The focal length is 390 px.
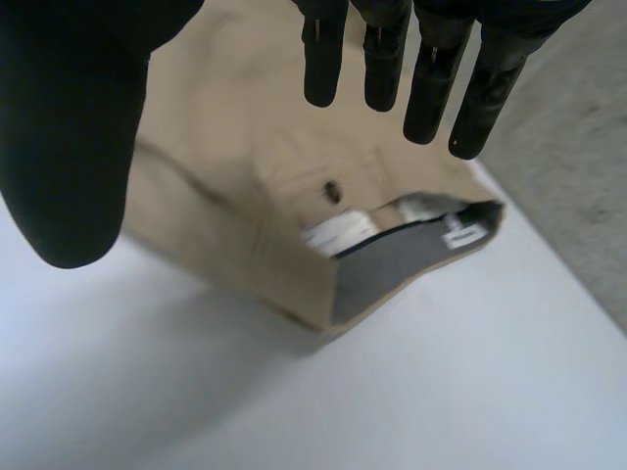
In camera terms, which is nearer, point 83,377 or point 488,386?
point 83,377

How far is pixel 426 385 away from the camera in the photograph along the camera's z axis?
0.256 metres

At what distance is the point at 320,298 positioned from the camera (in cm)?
24.7

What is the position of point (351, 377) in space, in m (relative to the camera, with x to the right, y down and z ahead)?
(0.024, 0.086, 0.229)

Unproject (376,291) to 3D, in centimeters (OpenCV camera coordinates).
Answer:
(4.8, 4.3, 28.1)

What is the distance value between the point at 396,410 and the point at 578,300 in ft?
1.294

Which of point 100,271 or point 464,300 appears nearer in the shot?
point 100,271

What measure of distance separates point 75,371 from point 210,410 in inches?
2.35

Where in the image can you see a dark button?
[333,191]

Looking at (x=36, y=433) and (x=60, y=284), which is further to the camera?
(x=60, y=284)

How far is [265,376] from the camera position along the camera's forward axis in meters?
0.201

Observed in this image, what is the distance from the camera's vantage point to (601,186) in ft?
1.651

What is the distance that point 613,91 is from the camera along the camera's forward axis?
480 mm

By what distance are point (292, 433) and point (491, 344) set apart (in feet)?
0.682

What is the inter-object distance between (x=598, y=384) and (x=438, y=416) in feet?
0.833

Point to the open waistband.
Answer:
(392, 265)

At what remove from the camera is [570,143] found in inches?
20.47

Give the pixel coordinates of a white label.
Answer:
(338, 234)

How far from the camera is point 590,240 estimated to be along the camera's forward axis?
0.521 m

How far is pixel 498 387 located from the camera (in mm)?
295
